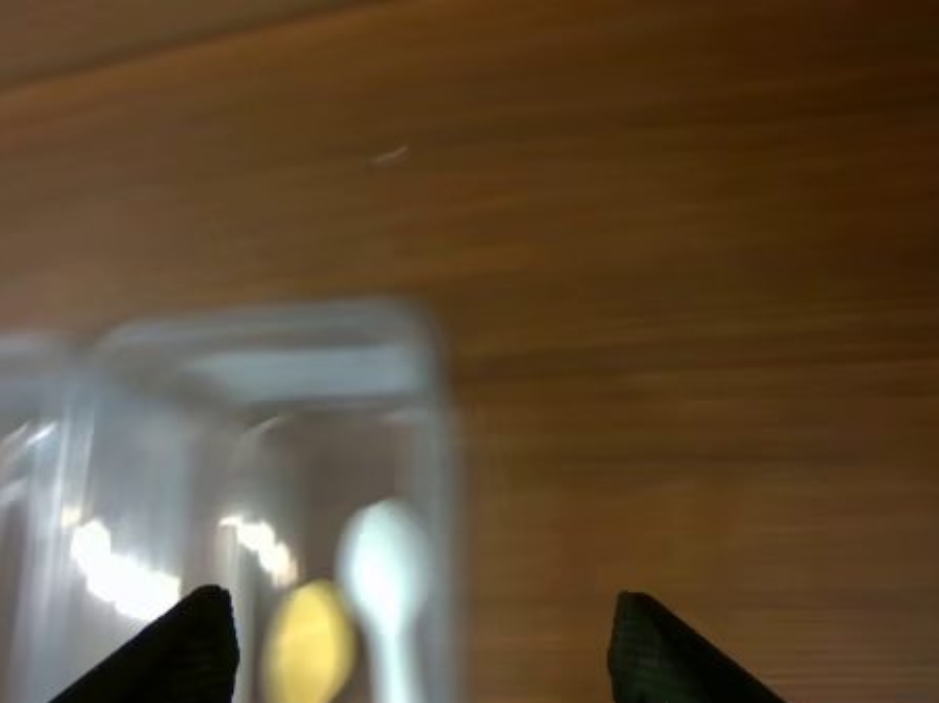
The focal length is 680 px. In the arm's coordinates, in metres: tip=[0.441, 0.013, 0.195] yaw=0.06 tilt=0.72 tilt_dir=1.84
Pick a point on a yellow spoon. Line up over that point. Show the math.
Yellow spoon: pixel (309, 643)
Going straight down, the gripper lands at: (512, 582)
Gap right in the picture ~ -0.089 m
Gap up in the picture ~ -0.026 m
Picture right, in the arm's axes = (cos(yaw), sin(yaw)) = (cos(0.06), sin(0.06)) = (0.998, 0.060)
Picture up, in the arm's axes = (-sin(yaw), cos(yaw)) = (-0.060, 0.998)
Move = gap right * picture right + gap up * picture up = -0.089 * (0.998, 0.060) + (-0.026) * (-0.060, 0.998) = (-0.087, -0.031) m
Goal = tip + move = (0.441, 0.013) + (-0.087, -0.031) = (0.354, -0.018) m
Distance to move = sqrt((-0.087)**2 + (-0.031)**2) = 0.092 m
Lined up before moving (within 0.02 m)? 0.092 >= 0.02, so no
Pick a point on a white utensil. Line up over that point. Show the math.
White utensil: pixel (382, 564)
Going straight down, the gripper lands at: (512, 582)
Gap right in the picture ~ -0.057 m
Gap up in the picture ~ 0.007 m
Picture right, in the arm's axes = (cos(yaw), sin(yaw)) = (cos(0.06), sin(0.06)) = (0.998, 0.060)
Picture up, in the arm's axes = (-sin(yaw), cos(yaw)) = (-0.060, 0.998)
Move = gap right * picture right + gap up * picture up = -0.057 * (0.998, 0.060) + 0.007 * (-0.060, 0.998) = (-0.057, 0.004) m
Goal = tip + move = (0.441, 0.013) + (-0.057, 0.004) = (0.384, 0.017) m
Distance to move = sqrt((-0.057)**2 + 0.004**2) = 0.057 m
Lined up before moving (within 0.02 m)? 0.057 >= 0.02, so no
